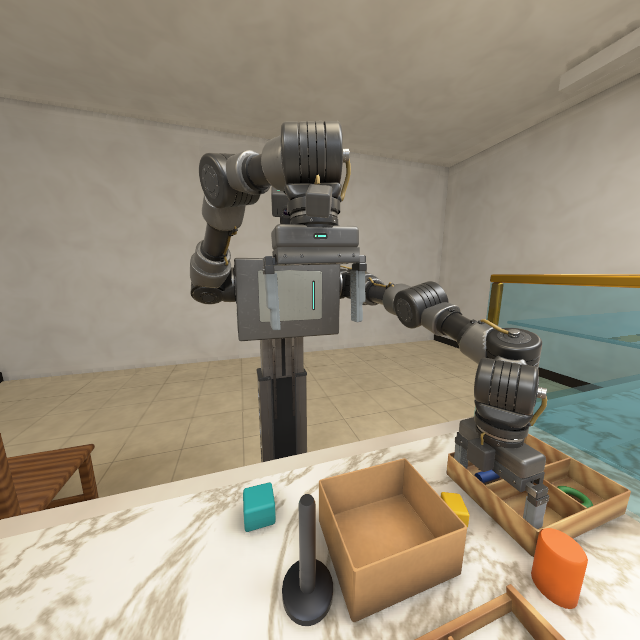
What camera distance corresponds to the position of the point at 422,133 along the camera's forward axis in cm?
342.3

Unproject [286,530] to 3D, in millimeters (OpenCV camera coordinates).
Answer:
(-52, 327, 391)

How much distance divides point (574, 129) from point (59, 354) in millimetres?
6805

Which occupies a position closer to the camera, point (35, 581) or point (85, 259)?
point (35, 581)

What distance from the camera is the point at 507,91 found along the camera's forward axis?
2627 mm

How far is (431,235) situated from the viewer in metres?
4.666

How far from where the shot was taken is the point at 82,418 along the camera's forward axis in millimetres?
2352

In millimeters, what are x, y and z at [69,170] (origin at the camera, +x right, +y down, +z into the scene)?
(-2977, -1777, 2994)

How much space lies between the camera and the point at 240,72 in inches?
93.79

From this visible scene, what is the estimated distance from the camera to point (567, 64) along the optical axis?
2.285m

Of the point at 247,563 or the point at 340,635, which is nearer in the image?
the point at 340,635

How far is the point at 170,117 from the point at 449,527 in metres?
4.369

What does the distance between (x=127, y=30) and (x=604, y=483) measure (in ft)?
11.759

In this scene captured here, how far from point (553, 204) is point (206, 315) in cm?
477.5

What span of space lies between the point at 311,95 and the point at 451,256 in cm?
336.3

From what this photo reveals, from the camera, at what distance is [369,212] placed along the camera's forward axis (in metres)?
4.221

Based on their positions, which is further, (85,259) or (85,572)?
(85,259)

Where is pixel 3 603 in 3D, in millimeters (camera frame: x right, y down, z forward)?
(-382, 342, 304)

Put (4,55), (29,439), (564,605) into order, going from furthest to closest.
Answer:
(4,55)
(29,439)
(564,605)

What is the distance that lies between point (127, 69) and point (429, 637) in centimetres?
389.0

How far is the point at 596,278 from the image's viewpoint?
437mm

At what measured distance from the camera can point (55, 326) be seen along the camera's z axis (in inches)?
126.64

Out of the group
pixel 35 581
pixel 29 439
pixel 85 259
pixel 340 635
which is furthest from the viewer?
pixel 85 259
